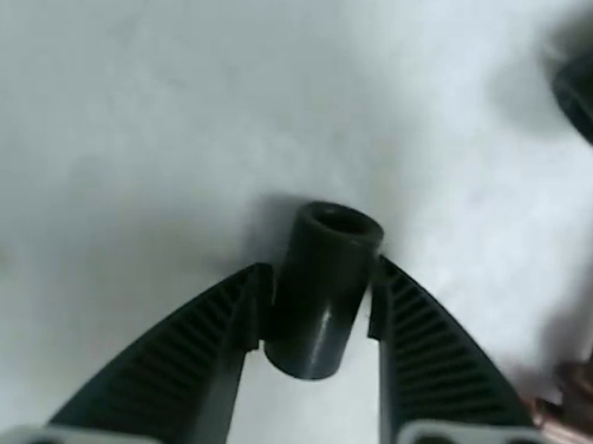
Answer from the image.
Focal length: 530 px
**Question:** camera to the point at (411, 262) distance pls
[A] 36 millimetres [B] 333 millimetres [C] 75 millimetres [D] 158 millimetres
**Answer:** D

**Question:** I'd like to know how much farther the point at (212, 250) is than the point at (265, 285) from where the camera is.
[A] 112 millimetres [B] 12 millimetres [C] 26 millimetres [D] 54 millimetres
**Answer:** C

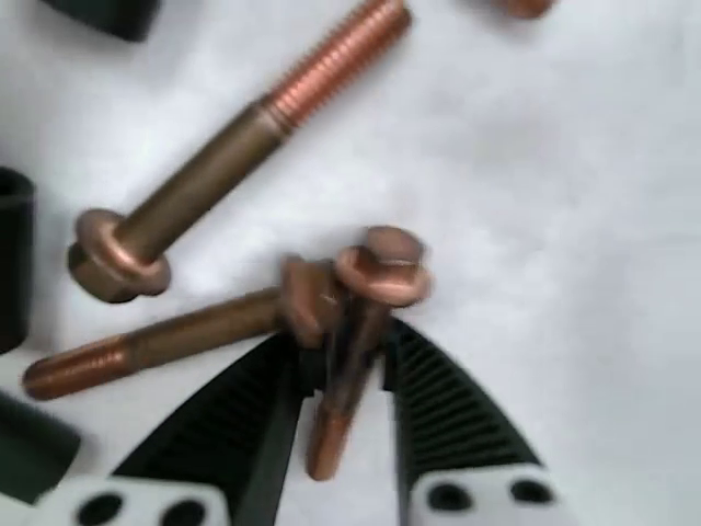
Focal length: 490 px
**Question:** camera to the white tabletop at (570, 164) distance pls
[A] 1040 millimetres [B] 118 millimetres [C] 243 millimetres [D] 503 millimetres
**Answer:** B

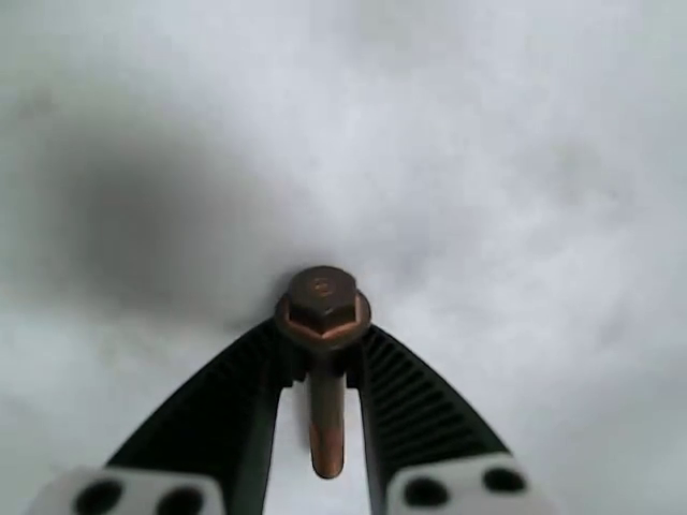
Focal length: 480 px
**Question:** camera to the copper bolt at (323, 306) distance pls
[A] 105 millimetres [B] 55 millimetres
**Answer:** A

